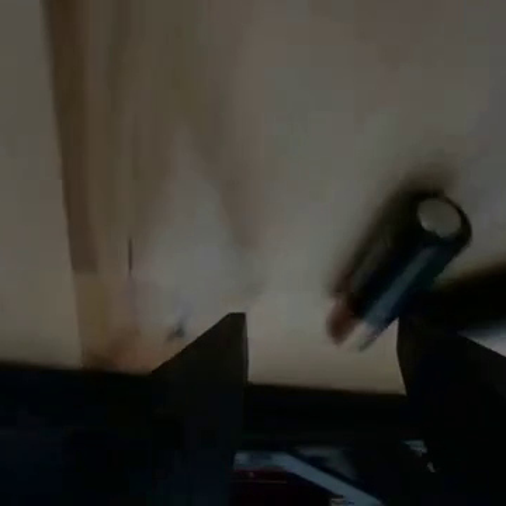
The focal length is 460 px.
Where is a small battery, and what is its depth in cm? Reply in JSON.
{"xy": [422, 236], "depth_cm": 8.6}
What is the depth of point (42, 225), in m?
0.093
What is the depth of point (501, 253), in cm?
10.7
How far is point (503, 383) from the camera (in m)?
0.071
